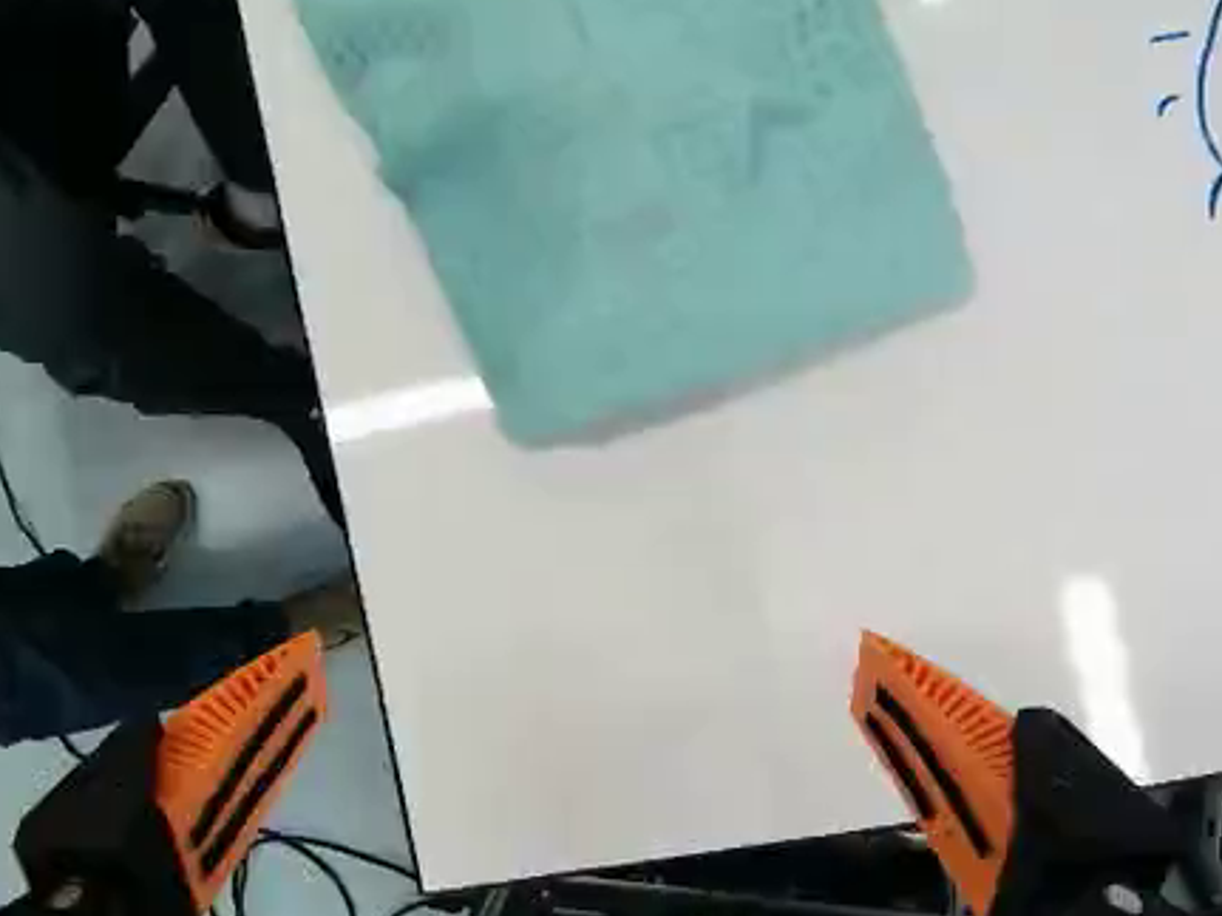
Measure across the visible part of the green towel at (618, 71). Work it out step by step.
Actual size ≈ 16.5 cm
Edges: (372, 136), (876, 4)
Size in the image = √((876 − 372)² + (136 − 4)²) = 521 px
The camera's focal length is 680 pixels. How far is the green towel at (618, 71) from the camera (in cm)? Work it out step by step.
Distance = focal length × actual size ÷ size in the image = 680 × 16.5 ÷ 521 = 21.5 cm
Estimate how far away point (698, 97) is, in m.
0.212
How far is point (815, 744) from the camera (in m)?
0.206
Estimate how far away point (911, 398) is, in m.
0.209
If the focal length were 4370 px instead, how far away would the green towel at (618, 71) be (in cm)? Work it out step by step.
Distance = focal length × actual size ÷ size in the image = 4370 × 16.5 ÷ 521 = 138.4 cm
